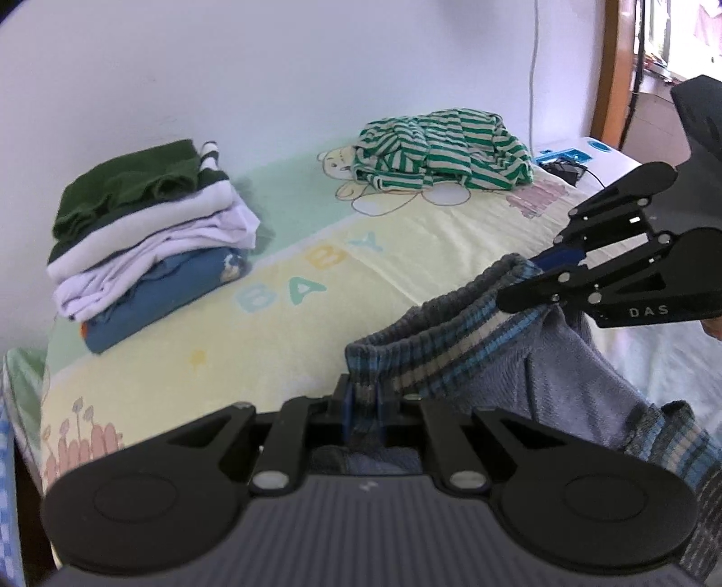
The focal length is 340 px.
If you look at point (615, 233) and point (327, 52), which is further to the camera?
point (327, 52)

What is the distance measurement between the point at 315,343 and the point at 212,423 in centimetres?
19.8

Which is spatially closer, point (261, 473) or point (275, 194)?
point (261, 473)

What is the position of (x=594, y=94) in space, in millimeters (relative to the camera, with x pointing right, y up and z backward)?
(880, 817, -921)

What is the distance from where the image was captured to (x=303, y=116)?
0.499m

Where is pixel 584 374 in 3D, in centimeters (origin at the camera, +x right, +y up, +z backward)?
(15.9, -5.5, -21.1)

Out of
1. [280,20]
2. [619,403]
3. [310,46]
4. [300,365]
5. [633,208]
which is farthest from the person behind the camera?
[310,46]

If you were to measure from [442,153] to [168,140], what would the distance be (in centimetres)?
40.5

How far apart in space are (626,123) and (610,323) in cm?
168.4

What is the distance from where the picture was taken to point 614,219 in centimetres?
16.1

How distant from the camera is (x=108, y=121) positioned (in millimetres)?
316

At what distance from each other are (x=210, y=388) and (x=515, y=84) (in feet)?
3.093

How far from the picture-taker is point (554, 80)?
767 mm

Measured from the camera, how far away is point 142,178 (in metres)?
0.276

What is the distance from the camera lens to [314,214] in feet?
1.360

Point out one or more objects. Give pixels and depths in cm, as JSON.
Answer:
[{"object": "striped ribbed hem", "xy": [442, 334], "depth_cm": 17.4}, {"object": "crumpled green-striped garment", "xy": [442, 154], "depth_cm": 43.2}, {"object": "grey-blue knit sweater", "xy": [555, 389], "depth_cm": 21.0}]

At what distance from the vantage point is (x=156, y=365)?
265 millimetres

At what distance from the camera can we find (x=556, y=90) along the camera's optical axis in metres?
0.799
